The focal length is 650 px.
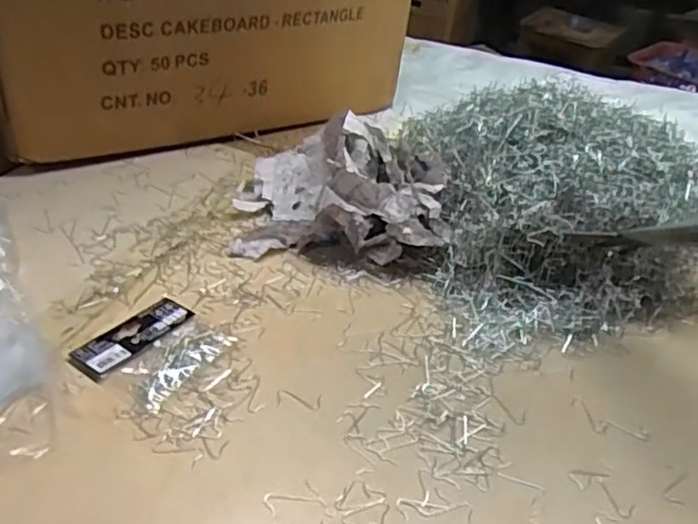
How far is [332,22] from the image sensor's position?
80.5 centimetres

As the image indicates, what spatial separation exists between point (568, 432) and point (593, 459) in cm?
2.6

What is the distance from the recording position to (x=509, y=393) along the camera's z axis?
1.700 ft

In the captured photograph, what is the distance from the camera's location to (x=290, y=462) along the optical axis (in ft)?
1.471

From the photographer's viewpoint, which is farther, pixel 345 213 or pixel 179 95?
pixel 179 95

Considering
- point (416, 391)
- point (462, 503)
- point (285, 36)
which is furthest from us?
point (285, 36)

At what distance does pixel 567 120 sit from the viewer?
58.9 centimetres

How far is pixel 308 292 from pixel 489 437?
21.3cm

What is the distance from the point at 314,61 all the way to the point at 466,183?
32.1 centimetres

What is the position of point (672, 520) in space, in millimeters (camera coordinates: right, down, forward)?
(217, 174, 435)

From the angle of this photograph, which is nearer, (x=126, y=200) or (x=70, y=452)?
(x=70, y=452)

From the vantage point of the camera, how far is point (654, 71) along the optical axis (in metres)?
2.095

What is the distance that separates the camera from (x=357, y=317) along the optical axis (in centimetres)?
57.9

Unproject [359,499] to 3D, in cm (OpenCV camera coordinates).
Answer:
(0.7, 15.8, 43.0)

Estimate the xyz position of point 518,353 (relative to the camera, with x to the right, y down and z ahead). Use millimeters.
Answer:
(145, 78, 554)

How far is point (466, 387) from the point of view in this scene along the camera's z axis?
0.517 meters

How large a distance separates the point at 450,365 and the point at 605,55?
182.9cm

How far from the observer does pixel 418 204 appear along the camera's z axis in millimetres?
619

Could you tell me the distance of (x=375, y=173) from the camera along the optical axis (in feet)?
2.095

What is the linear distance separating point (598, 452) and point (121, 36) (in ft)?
1.962

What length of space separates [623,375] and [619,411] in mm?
45

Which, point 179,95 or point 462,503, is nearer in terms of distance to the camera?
point 462,503

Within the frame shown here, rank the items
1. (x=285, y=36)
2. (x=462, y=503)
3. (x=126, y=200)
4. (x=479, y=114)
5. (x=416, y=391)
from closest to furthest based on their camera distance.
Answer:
(x=462, y=503)
(x=416, y=391)
(x=479, y=114)
(x=126, y=200)
(x=285, y=36)
